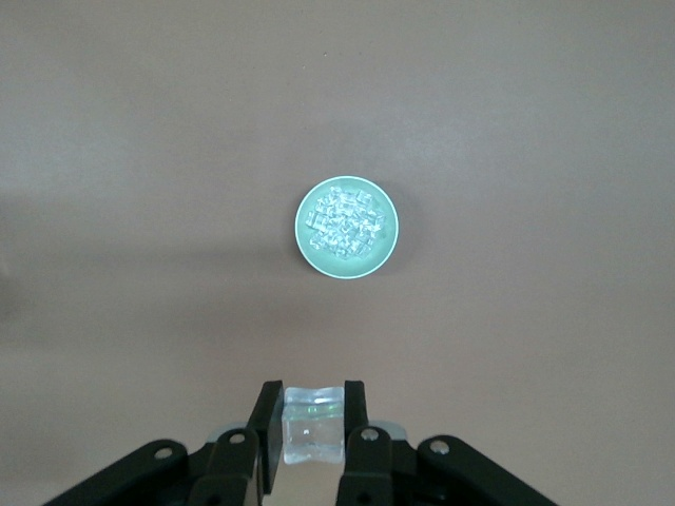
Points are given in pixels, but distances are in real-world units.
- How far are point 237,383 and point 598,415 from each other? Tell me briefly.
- Roughly 55.7 cm in a straight line.
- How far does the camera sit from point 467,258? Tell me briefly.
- Estimated at 58.7 cm.
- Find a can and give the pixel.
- I don't see any can in this image.
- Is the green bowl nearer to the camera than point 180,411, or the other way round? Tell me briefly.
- the green bowl
